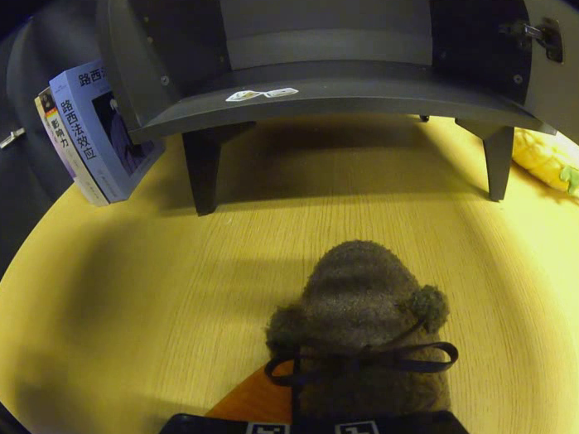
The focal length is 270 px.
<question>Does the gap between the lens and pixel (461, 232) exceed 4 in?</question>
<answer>yes</answer>
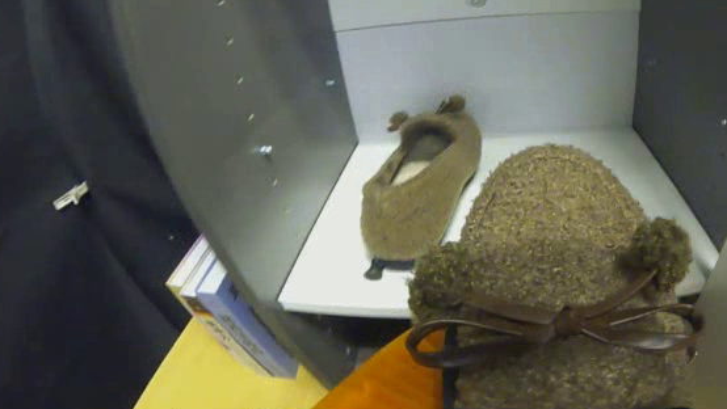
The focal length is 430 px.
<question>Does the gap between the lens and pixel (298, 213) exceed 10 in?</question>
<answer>yes</answer>
